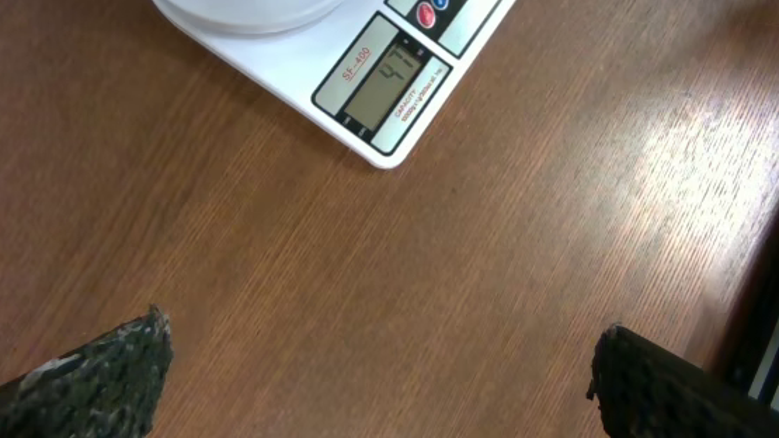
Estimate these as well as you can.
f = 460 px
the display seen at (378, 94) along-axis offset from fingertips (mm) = 187
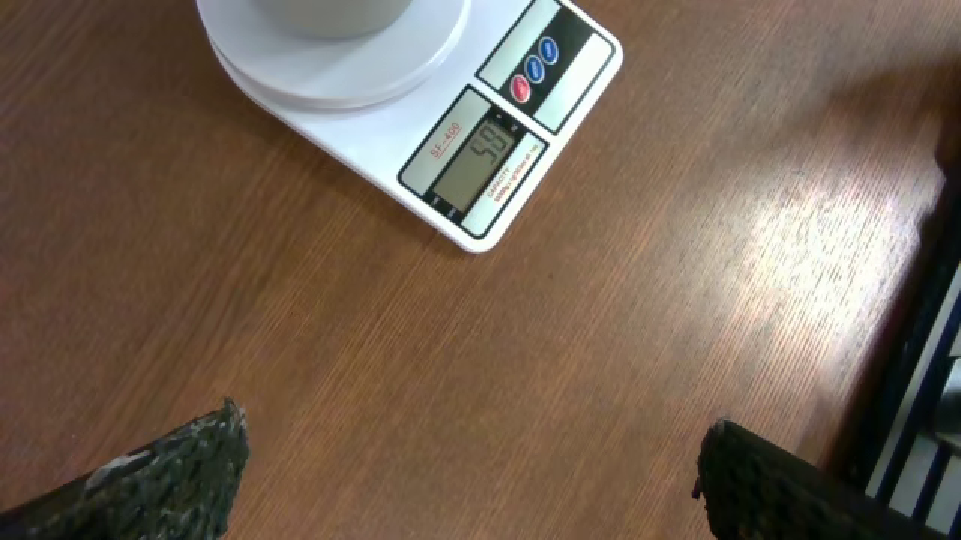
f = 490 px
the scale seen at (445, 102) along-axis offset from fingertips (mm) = 206
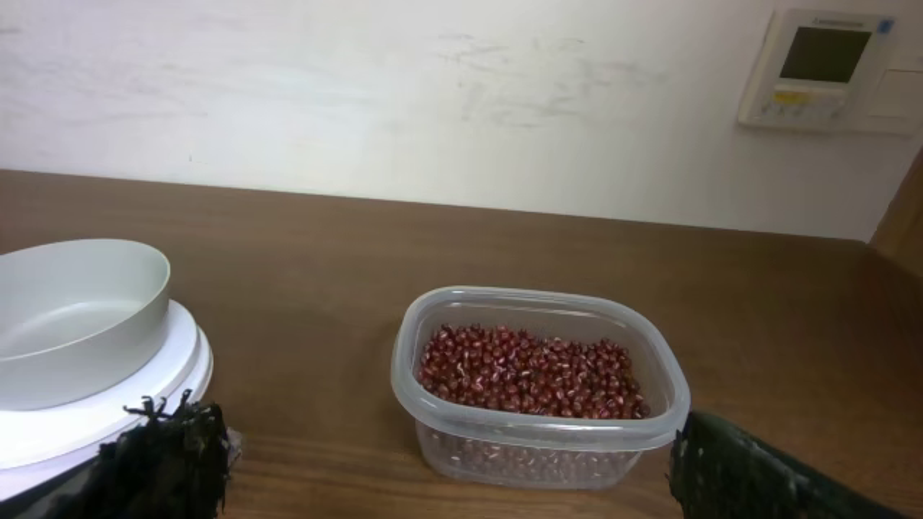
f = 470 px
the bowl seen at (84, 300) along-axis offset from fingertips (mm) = 201
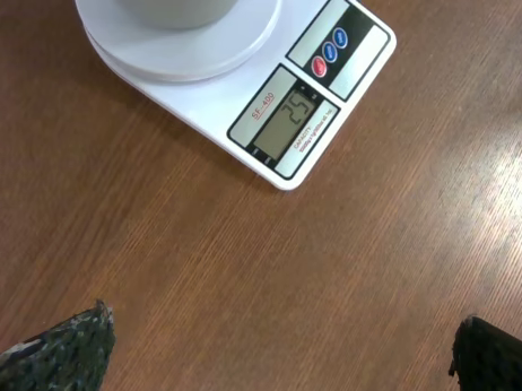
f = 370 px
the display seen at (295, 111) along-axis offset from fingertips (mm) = 197
